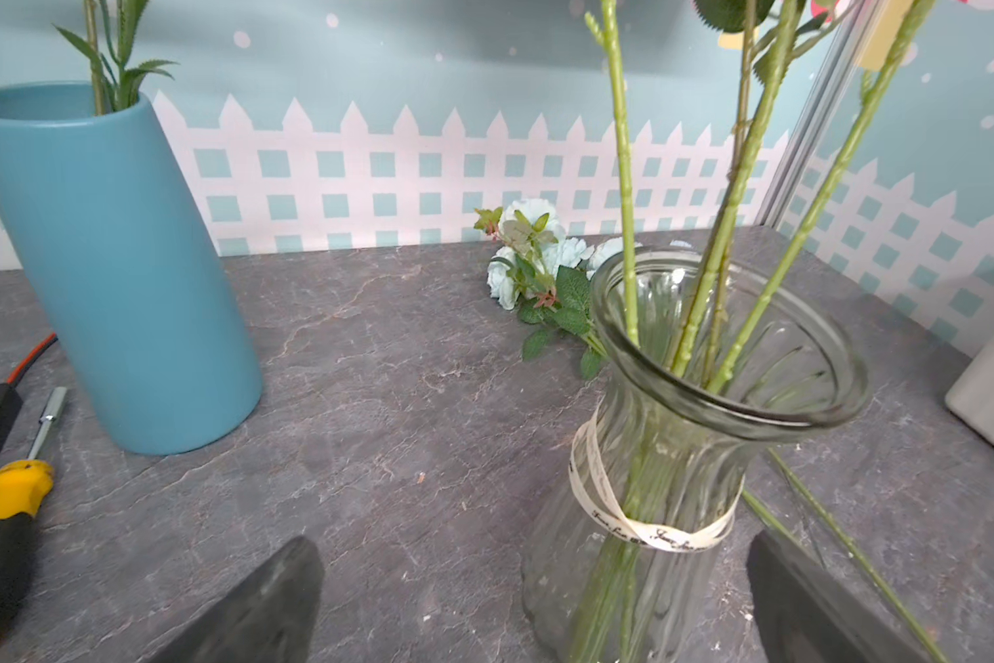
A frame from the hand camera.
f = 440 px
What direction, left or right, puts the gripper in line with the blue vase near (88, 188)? left
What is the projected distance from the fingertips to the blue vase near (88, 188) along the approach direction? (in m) roughly 0.156 m
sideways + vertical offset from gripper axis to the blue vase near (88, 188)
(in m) left by 0.219 m; up by 0.041 m
